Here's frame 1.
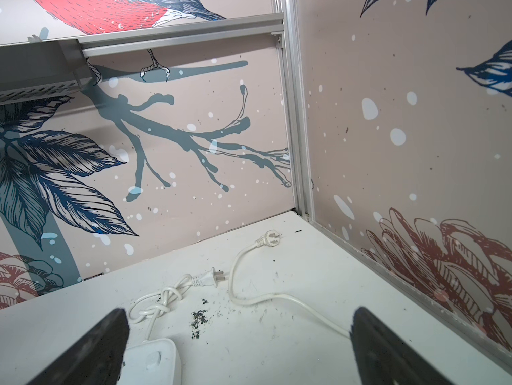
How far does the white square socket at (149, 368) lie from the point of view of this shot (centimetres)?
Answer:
Approx. 25 cm
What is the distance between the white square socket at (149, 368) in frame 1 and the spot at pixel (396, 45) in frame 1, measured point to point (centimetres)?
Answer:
Approx. 47 cm
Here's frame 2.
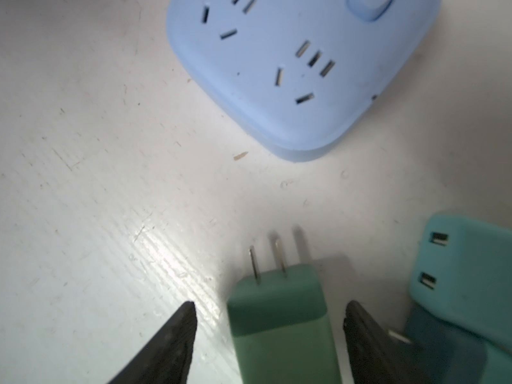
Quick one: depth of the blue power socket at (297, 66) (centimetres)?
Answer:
Approx. 9 cm
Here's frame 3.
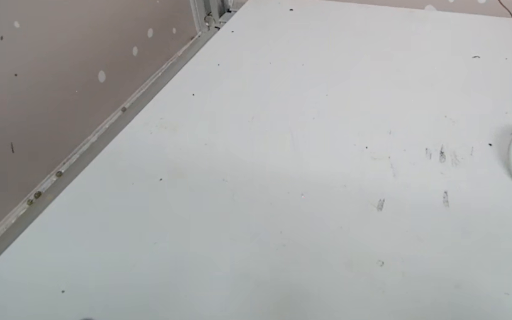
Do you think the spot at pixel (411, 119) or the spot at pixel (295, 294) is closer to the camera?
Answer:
The spot at pixel (295, 294)
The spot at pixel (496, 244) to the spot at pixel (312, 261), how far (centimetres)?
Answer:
Approx. 10 cm
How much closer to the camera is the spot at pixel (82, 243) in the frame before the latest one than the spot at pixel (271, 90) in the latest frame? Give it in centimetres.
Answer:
23 cm
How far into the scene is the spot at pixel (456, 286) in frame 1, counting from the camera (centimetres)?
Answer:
Approx. 33 cm
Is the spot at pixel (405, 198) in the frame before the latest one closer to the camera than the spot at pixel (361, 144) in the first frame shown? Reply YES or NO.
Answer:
YES
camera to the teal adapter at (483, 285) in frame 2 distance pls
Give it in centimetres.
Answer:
Approx. 8 cm
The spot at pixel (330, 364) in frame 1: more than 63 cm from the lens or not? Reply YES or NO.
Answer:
NO
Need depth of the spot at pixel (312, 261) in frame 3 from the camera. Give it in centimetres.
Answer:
Approx. 24 cm
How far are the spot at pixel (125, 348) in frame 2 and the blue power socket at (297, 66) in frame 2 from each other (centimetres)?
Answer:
Approx. 16 cm
